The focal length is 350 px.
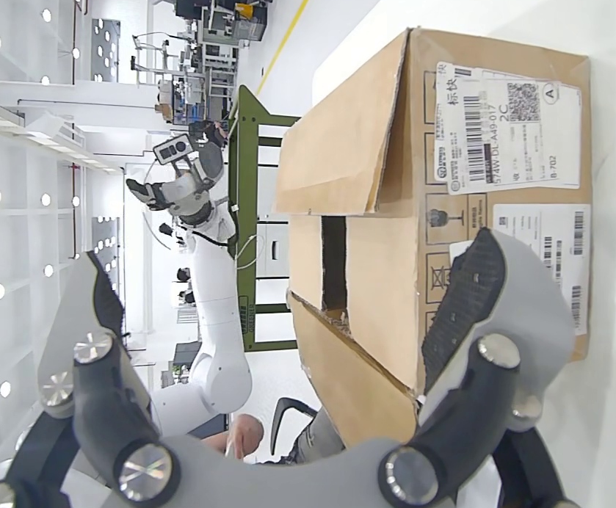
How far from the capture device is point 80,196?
21.816 ft

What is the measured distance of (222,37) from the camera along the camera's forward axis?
13.490ft

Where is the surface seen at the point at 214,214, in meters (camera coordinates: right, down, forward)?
(-0.175, -0.071, 0.623)

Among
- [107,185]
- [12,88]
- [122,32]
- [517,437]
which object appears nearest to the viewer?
[517,437]

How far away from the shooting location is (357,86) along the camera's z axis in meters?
0.27

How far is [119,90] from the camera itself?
204.13 inches

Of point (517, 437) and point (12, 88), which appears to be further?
point (12, 88)

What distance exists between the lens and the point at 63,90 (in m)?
4.99

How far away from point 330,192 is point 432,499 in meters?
0.26

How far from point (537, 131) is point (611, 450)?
250mm

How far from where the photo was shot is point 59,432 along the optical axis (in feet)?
0.23

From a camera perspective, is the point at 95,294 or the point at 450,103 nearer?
the point at 95,294

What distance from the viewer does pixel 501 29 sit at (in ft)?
1.07

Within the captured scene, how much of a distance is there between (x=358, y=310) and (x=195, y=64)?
5.97 metres

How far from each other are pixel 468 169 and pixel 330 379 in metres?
0.27

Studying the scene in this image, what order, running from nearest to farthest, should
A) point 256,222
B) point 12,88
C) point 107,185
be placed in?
1. point 256,222
2. point 12,88
3. point 107,185

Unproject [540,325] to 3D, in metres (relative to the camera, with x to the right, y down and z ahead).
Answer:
(0.050, 0.016, 0.076)

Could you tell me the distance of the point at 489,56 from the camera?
22.2 centimetres

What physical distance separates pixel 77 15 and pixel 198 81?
2.74m

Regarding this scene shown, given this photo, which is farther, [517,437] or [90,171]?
[90,171]

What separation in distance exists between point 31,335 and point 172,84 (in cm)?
476.1

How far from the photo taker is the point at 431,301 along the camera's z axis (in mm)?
226

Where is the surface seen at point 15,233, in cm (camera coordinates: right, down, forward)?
(-475.1, -31.2, 526.3)
